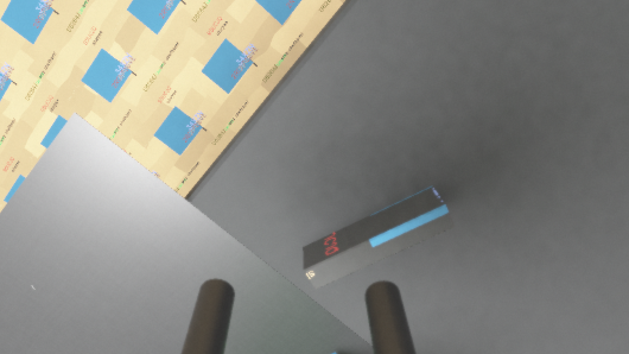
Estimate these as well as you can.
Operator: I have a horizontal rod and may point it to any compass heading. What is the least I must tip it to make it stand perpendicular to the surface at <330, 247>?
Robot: 0°
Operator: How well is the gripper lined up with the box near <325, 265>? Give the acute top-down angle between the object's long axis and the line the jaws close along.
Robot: 29°
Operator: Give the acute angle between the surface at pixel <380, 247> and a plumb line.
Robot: 90°
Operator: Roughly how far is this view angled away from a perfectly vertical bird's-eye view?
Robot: 20°
